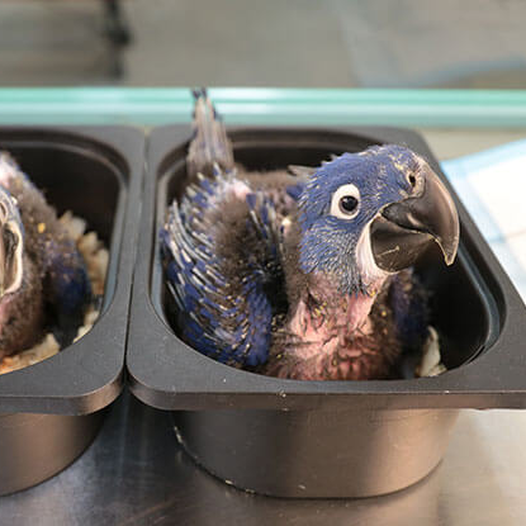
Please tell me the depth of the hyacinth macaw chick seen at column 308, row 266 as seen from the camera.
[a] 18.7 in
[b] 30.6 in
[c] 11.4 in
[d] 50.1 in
a

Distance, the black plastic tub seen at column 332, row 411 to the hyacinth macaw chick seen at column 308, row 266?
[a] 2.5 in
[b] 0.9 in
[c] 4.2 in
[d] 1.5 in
a

